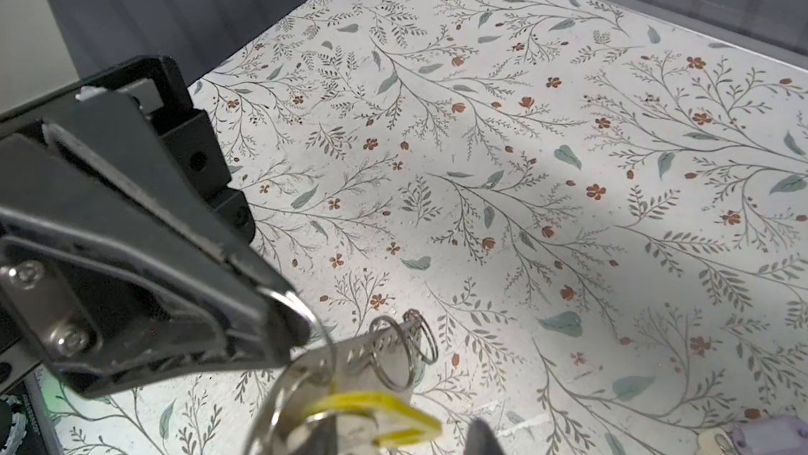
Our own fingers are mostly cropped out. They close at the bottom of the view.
how far r the fingers from the lilac key at (770, 443)
In metres, please. 0.338 meters.
